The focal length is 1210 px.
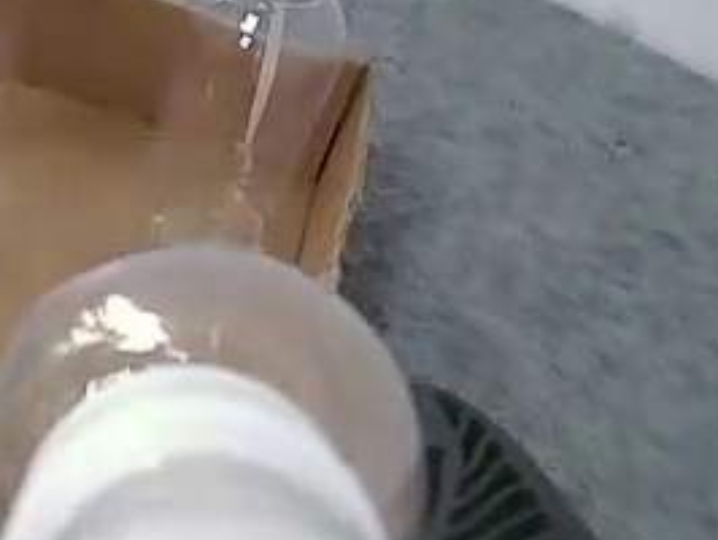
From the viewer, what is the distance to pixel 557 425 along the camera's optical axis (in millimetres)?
372

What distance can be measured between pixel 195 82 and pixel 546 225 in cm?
14.8

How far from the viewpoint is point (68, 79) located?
1.258ft

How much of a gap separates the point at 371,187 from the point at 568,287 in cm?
7.1

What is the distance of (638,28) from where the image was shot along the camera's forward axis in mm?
505

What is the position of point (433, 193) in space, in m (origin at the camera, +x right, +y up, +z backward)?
(0.025, 0.026, -0.415)

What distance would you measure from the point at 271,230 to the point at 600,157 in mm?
138

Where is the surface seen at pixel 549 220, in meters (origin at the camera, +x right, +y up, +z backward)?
(0.064, 0.017, -0.424)

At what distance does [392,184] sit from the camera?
0.412 metres

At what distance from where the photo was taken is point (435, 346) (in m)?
0.375

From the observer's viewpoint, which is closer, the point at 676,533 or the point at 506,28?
the point at 676,533

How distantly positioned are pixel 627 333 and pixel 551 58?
13.0cm

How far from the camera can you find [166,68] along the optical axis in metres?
0.374

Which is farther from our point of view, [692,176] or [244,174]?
[692,176]

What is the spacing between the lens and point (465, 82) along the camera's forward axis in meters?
0.457

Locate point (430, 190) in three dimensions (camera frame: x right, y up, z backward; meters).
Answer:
(0.024, 0.027, -0.416)

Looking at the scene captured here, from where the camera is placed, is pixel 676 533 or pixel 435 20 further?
pixel 435 20

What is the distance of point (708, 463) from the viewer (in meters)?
0.381

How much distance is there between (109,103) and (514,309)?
14.5 centimetres

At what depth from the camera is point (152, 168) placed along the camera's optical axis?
1.249 ft

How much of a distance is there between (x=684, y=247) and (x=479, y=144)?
7.7 centimetres
